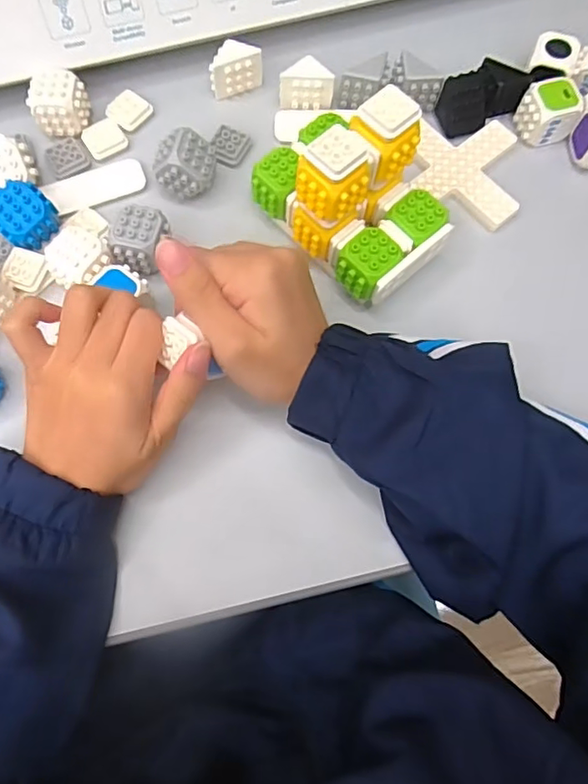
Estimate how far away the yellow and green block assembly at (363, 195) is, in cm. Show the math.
Opposite edges: (274, 221), (417, 102)
True size ≈ 11.2 cm
Apparent size = sqrt((417 - 274)^2 + (221 - 102)^2) = 186 px
Focal length ≈ 540 px
Depth = focal length * true size / apparent size = 540 * 11.2 / 186 = 32.5 cm
